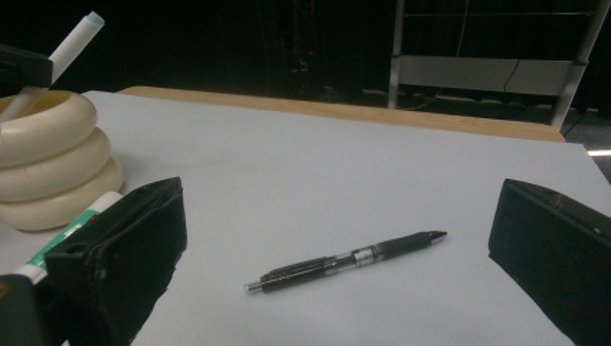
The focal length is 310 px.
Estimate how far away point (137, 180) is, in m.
0.332
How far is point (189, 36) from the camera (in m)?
1.491
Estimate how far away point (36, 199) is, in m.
0.255
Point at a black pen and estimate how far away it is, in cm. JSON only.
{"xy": [346, 261], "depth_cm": 21.5}
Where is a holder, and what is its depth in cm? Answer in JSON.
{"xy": [51, 163], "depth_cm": 24.8}
